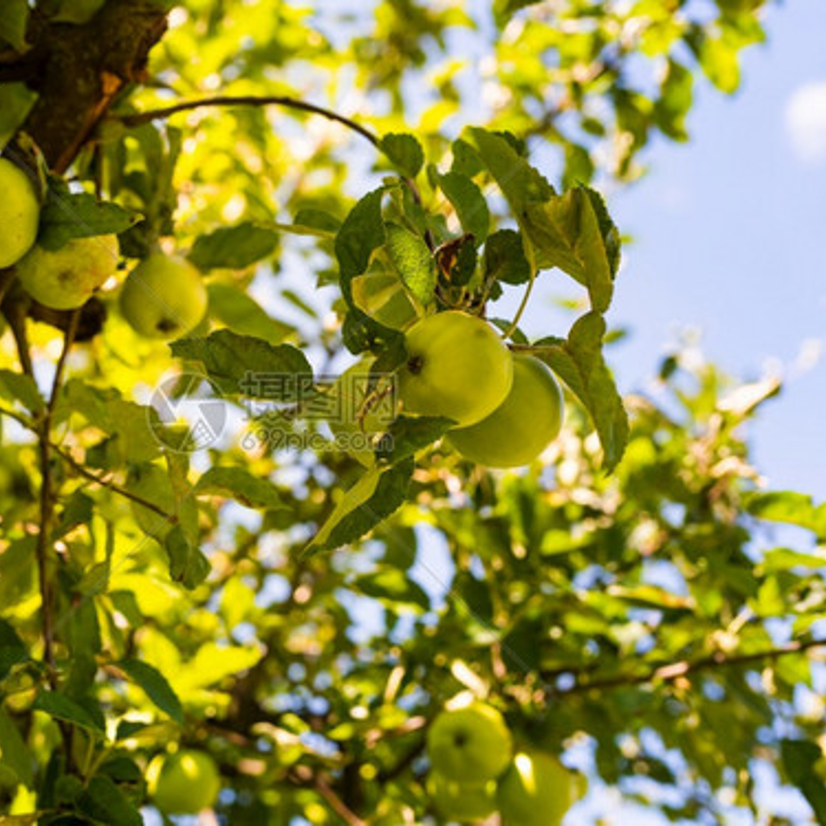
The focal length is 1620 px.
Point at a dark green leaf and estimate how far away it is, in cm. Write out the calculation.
Position in the image: (250, 366)
Edges: (172, 344), (313, 386)
Span in the image = √((313 - 172)² + (386 - 344)²) = 147 px
Real span ≈ 7.5 cm
Distance from the camera = focal length · real span / span in the image = 1620 · 7.5 / 147 = 82.7 cm
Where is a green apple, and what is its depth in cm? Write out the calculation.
Position in the image: (516, 419)
Edges: (479, 463), (553, 375)
Span in the image = √((553 - 479)² + (463 - 375)²) = 115 px
Real span ≈ 6.1 cm
Distance from the camera = focal length · real span / span in the image = 1620 · 6.1 / 115 = 85.9 cm
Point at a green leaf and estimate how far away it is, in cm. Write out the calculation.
Position in the image: (591, 382)
Edges: (571, 329), (617, 463)
Span in the image = √((617 - 571)² + (463 - 329)²) = 142 px
Real span ≈ 7.3 cm
Distance from the camera = focal length · real span / span in the image = 1620 · 7.3 / 142 = 83.3 cm
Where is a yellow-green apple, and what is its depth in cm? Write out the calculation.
Position in the image: (454, 368)
Edges: (408, 355), (509, 384)
Span in the image = √((509 - 408)² + (384 - 355)²) = 105 px
Real span ≈ 5.2 cm
Distance from the camera = focal length · real span / span in the image = 1620 · 5.2 / 105 = 80.2 cm
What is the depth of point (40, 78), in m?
1.082
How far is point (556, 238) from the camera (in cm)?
81.9
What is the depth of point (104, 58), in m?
1.049
